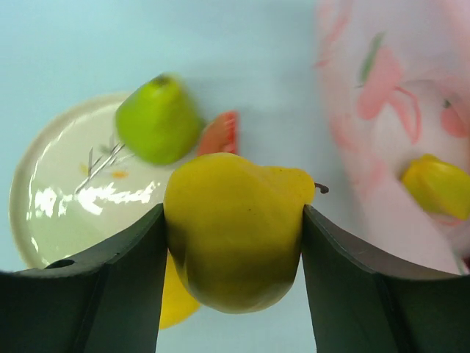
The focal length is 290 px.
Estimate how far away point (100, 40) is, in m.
0.287
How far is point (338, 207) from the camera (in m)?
0.326
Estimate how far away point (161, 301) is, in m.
0.123
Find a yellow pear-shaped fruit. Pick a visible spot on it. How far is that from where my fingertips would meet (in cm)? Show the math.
Where the fingertips would meet: pixel (233, 206), depth ≈ 14.9 cm
Yellow pear-shaped fruit: pixel (235, 198), depth ≈ 11.0 cm
Ahead = object depth - fingertip depth = 11.0 - 14.9 = -3.9 cm
Right of the fingertips ≈ 0.1 cm
Down from the fingertips ≈ -0.7 cm
Distance = sqrt(ahead^2 + right^2 + down^2) = sqrt((-3.9)^2 + 0.1^2 + (-0.7)^2) = 4.0 cm
